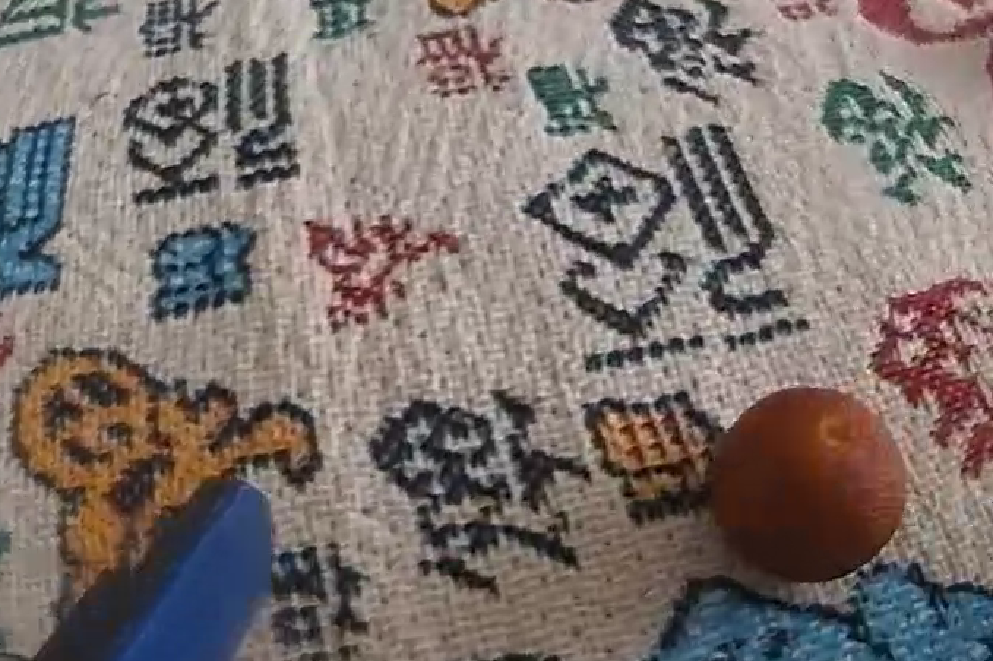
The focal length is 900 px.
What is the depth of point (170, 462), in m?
0.140
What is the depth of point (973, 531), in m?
0.153
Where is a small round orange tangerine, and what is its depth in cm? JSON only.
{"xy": [808, 480], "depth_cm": 13.1}
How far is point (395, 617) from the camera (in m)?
0.131
